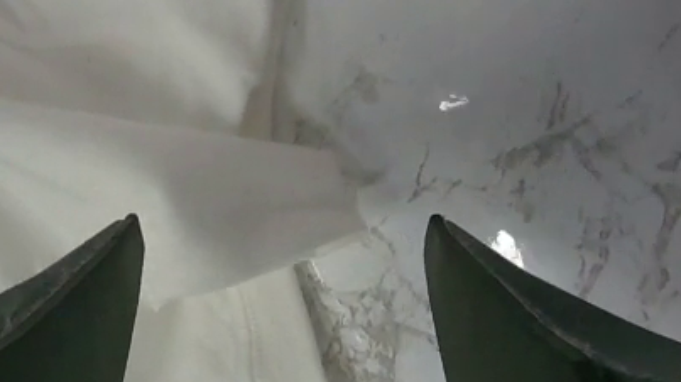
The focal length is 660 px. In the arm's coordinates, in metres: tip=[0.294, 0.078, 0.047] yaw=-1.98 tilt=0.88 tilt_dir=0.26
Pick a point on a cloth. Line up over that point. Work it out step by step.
Cloth: pixel (32, 61)
Spot straight below the gripper: (368, 195)
Gap right in the image: about -0.119 m
Gap up in the image: about 0.032 m
Image right, in the arm's axes = (cos(yaw), sin(yaw)) = (cos(-1.98), sin(-1.98)) = (-0.398, -0.917)
Image up, in the arm's axes = (-sin(yaw), cos(yaw)) = (0.917, -0.398)
Move = gap right * image right + gap up * image up = -0.119 * (-0.398, -0.917) + 0.032 * (0.917, -0.398) = (0.077, 0.096) m
New position = tip + move = (0.294, 0.078) + (0.077, 0.096) = (0.371, 0.174) m
Distance to move = sqrt(0.077^2 + 0.096^2) = 0.123 m
Lined up before the move (within 0.02 m)? 0.123 >= 0.02, so no
